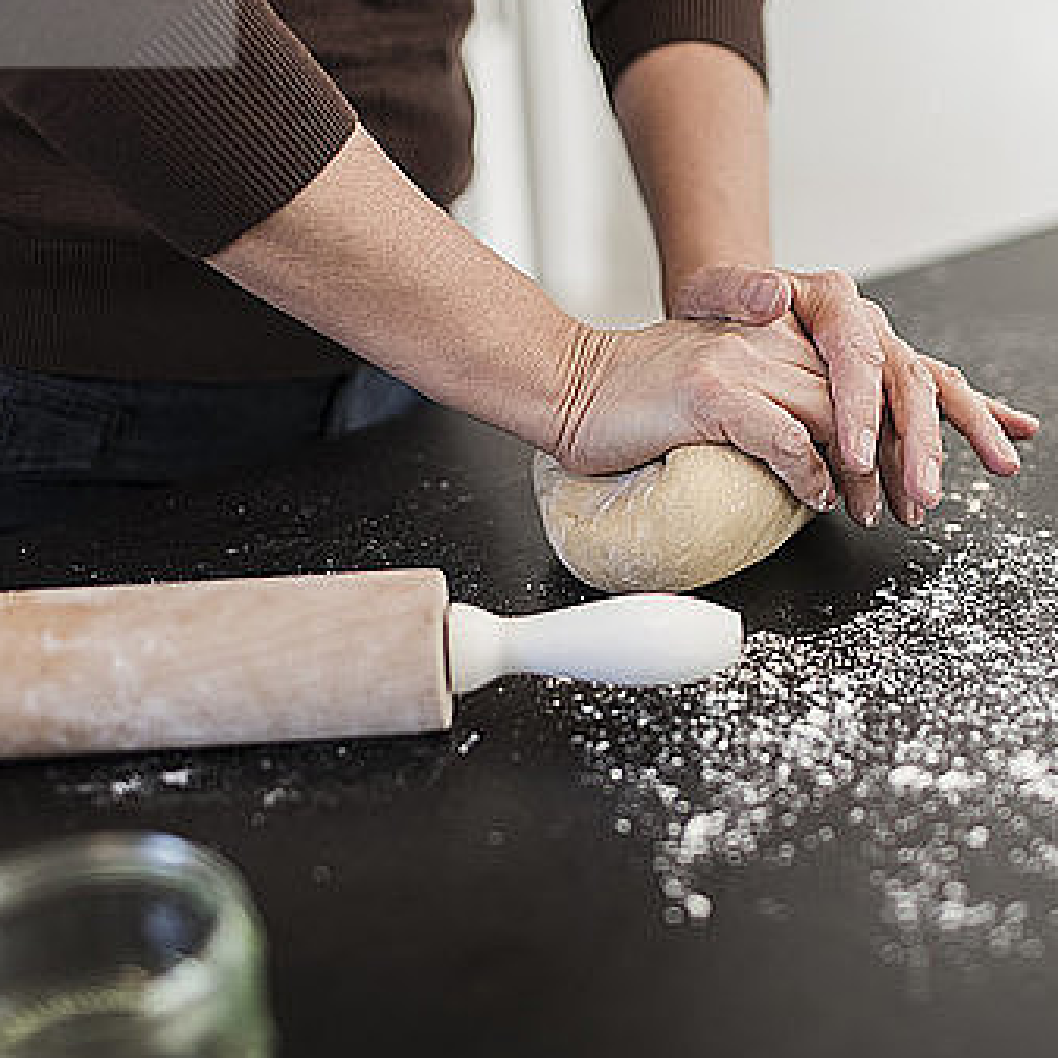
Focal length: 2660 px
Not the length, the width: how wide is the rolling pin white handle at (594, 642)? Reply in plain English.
The physical width of the rolling pin white handle at (594, 642) comes out to 2.6 cm.

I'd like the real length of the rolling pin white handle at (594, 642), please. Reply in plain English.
The length of the rolling pin white handle at (594, 642) is about 10.3 cm.

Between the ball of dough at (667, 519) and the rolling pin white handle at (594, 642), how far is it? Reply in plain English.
From the rolling pin white handle at (594, 642) to the ball of dough at (667, 519) it is 11.7 cm.

